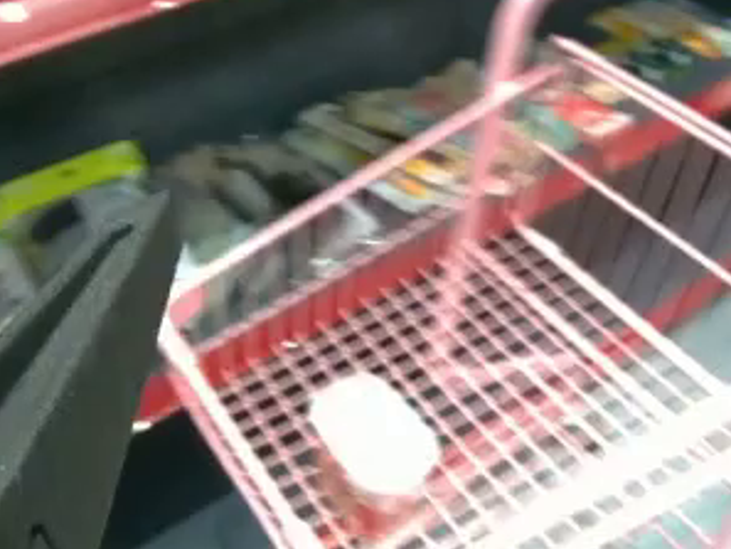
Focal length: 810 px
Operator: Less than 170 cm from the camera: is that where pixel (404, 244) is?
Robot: Yes.
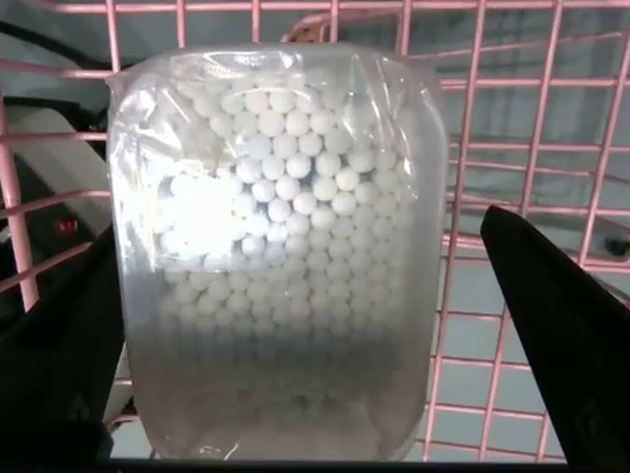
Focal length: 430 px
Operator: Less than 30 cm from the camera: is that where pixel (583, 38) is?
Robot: No.
